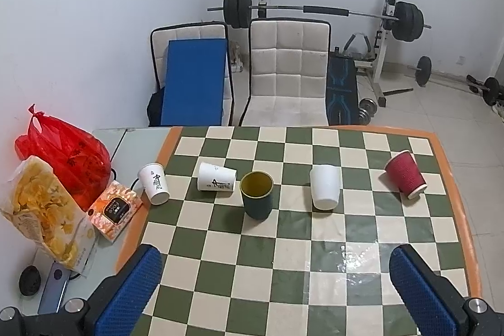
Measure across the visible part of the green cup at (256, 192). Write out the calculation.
Actual size ≈ 11.2 cm
Edge pixels: (256, 171), (256, 219)
Size in pixels = 219 - 171 = 48 px
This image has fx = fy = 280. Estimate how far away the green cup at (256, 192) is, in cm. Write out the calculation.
Distance = focal length · actual size / size in pixels = 280 · 11.2 / 48 = 65.3 cm
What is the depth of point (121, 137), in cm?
83.2
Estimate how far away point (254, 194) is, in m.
0.623
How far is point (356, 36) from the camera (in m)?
2.197
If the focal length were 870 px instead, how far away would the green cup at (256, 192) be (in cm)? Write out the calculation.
Distance = focal length · actual size / size in pixels = 870 · 11.2 / 48 = 203.0 cm
